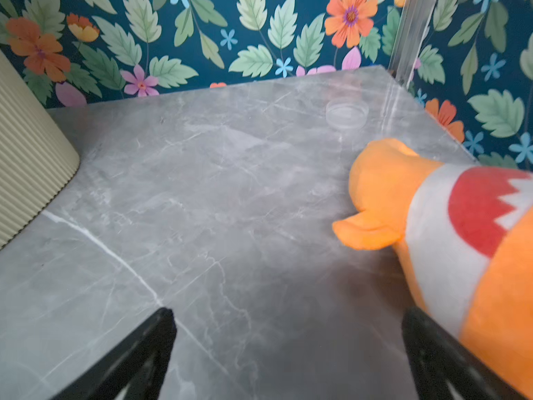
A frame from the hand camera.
1. Which side of the fingers is the orange plush toy at pixel (476, 244) on, and how far over? Report lengths in mm.
88 millimeters to the right.
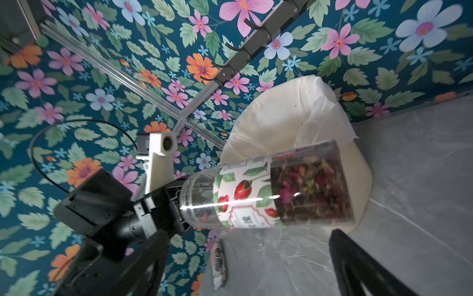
2. Which side of the fingers is the reddish-brown dried flower tea at pixel (312, 190) on, and how far over? Report lengths in mm.
49 millimeters to the right.
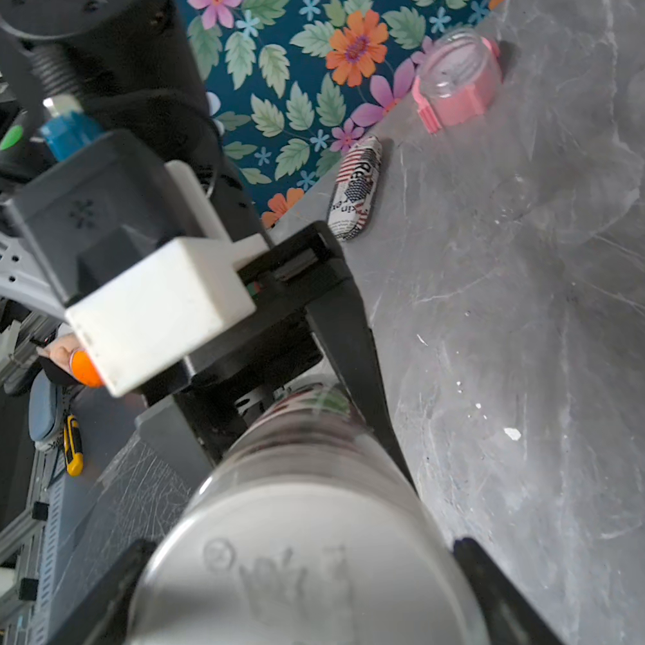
3. Which side of the fingers is the translucent lid at pixel (304, 609) on, and how far over? Report lengths in mm.
2 millimeters to the right.
